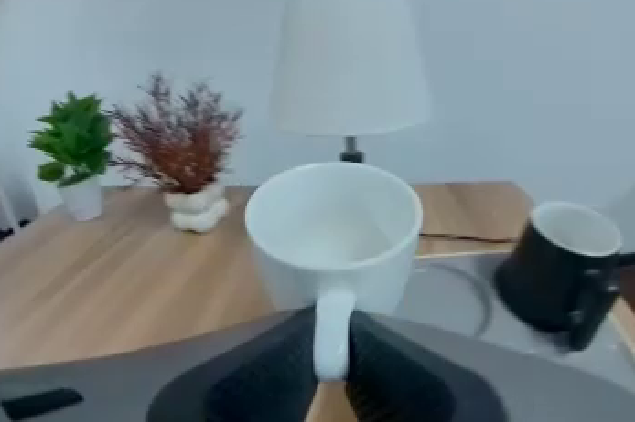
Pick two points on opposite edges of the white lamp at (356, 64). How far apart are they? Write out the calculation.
Physical size ≈ 15.9 cm
Edge pixels: (277, 64), (421, 64)
Apparent size = 421 - 277 = 144 px
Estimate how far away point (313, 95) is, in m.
0.274
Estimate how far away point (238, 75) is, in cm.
55.6
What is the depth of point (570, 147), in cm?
55.0
